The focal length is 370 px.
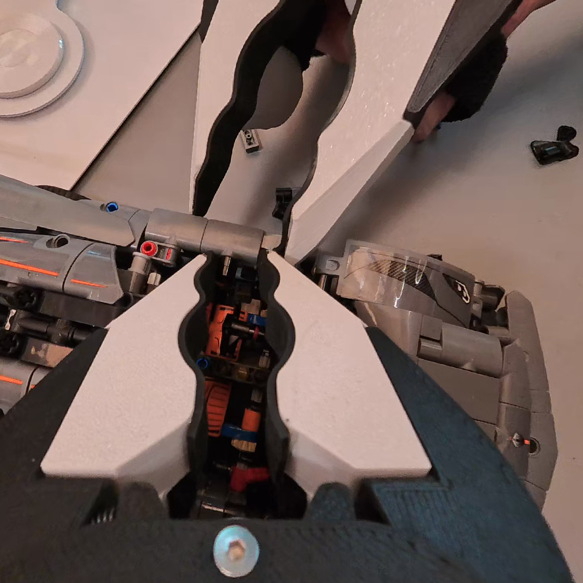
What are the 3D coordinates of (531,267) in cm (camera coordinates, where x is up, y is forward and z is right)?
(1.2, 21.0, 11.9)

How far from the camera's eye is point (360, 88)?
0.116m

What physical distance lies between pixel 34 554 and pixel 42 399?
3.2 centimetres

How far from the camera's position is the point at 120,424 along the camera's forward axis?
6.6 centimetres

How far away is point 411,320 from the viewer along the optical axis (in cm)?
14.3

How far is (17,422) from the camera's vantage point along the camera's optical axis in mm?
63

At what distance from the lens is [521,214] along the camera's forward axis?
0.712 feet

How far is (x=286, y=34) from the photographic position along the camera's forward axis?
0.441ft

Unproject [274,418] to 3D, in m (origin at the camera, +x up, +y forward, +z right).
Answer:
(-0.025, 0.072, -0.004)

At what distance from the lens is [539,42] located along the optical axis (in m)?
0.246

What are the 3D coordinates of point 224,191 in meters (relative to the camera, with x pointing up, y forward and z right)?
(0.057, 0.209, -0.040)

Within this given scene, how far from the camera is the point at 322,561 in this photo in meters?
0.049

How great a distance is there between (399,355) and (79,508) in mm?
71

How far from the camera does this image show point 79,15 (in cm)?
22.9
